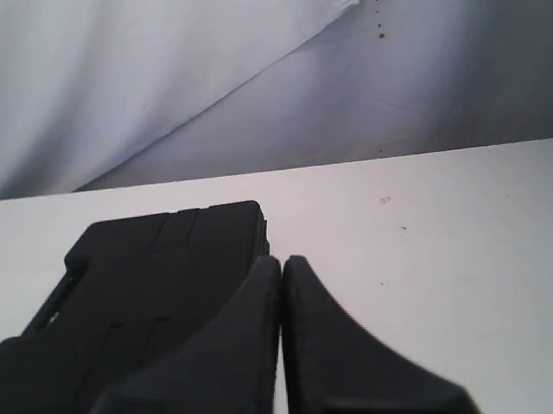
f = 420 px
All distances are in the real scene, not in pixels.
Query: I'd like to know the distance between the point at (454, 84) and the point at (485, 147).
Result: 10.5 in
Query: please estimate depth for the point at (485, 147)
Result: 25.0 in
Query: How far is the point at (330, 377) located from the point at (231, 134)?
Result: 34.7 in
Query: What's the spatial distance between the point at (74, 337) and the point at (70, 51)?
Result: 25.7 in
Query: Is the point at (70, 51) less than 10 in out from the lens?
Result: No
